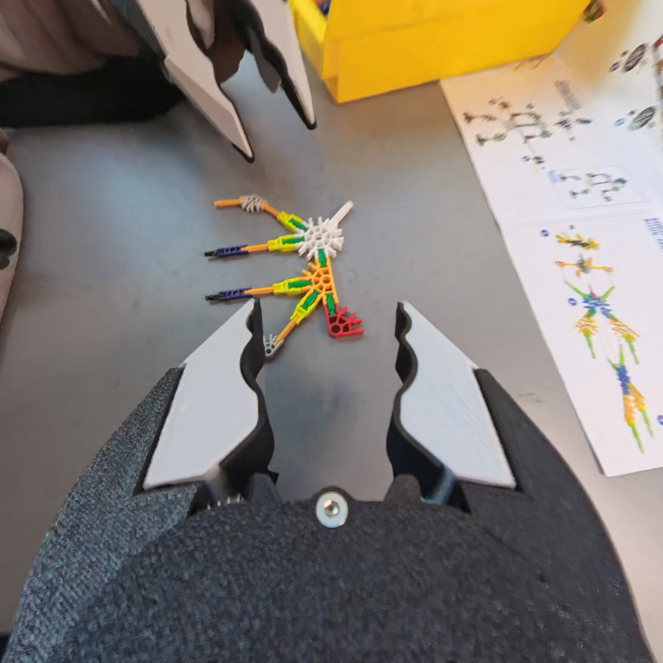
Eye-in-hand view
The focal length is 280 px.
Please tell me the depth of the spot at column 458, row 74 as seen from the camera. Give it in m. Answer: About 0.289 m.
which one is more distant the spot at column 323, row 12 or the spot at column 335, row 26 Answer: The spot at column 323, row 12.
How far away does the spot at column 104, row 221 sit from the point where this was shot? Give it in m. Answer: About 0.216 m.
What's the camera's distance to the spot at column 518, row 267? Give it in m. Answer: About 0.216 m.
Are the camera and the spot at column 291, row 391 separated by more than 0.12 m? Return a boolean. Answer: True
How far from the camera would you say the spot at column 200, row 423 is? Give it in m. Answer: About 0.073 m.
